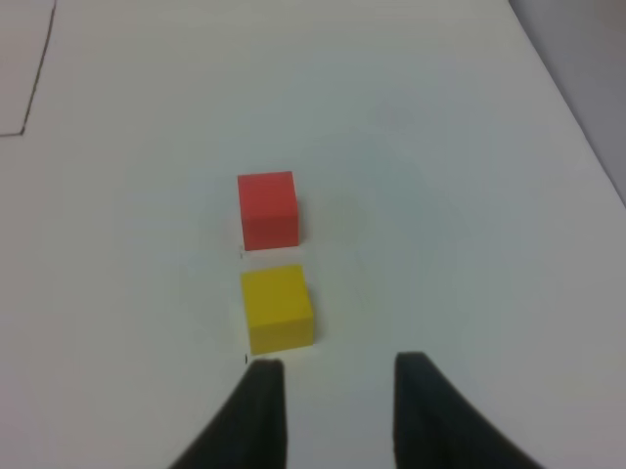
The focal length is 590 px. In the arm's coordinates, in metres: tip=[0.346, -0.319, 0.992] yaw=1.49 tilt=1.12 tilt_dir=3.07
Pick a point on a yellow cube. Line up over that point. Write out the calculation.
Yellow cube: at (277, 308)
Going straight down, the gripper lands: below the image
Error right in the image: about -0.020 m
Error up in the image: about 0.154 m
Image right, in the arm's axes = (cos(yaw), sin(yaw)) = (cos(1.49), sin(1.49)) = (0.081, 0.997)
Image up, in the arm's axes = (-sin(yaw), cos(yaw)) = (-0.997, 0.081)
Move = error right * image right + error up * image up = -0.020 * (0.081, 0.997) + 0.154 * (-0.997, 0.081) = (-0.155, -0.007) m
New position = tip + move = (0.346, -0.319) + (-0.155, -0.007) = (0.191, -0.326) m
Distance to move = sqrt((-0.155)^2 + (-0.007)^2) = 0.155 m
Lined up already (within 0.02 m)? 0.155 >= 0.02, so no
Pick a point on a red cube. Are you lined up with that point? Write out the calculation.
Red cube: at (267, 209)
Going straight down, the gripper lands: below the image
Error right in the image: about -0.029 m
Error up in the image: about 0.232 m
Image right, in the arm's axes = (cos(yaw), sin(yaw)) = (cos(1.49), sin(1.49)) = (0.081, 0.997)
Image up, in the arm's axes = (-sin(yaw), cos(yaw)) = (-0.997, 0.081)
Move = error right * image right + error up * image up = -0.029 * (0.081, 0.997) + 0.232 * (-0.997, 0.081) = (-0.234, -0.010) m
New position = tip + move = (0.346, -0.319) + (-0.234, -0.010) = (0.112, -0.329) m
Distance to move = sqrt((-0.234)^2 + (-0.010)^2) = 0.234 m
Lined up (within 0.02 m)? 0.234 >= 0.02, so no
